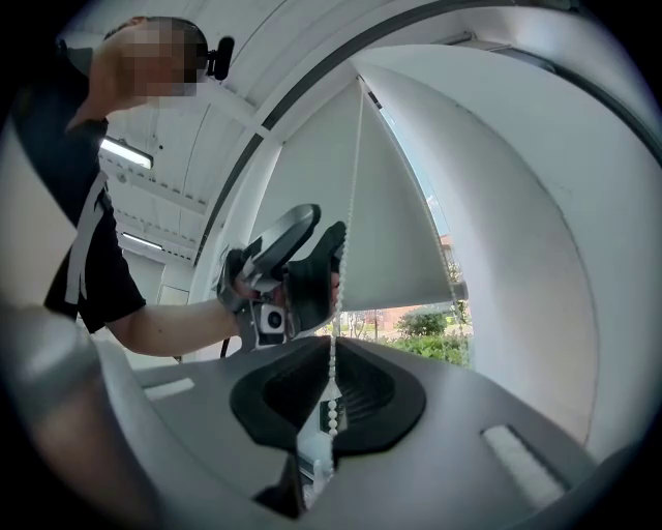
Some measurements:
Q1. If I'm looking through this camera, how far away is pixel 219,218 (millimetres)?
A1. It's 2013 millimetres away.

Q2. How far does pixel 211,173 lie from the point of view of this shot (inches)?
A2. That's 60.4 inches.

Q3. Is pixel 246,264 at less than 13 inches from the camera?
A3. Yes.

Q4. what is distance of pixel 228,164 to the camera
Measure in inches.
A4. It's roughly 51.7 inches from the lens.

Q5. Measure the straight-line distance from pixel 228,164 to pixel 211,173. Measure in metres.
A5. Around 0.504 metres.

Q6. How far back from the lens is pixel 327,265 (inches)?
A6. Depth: 6.8 inches.

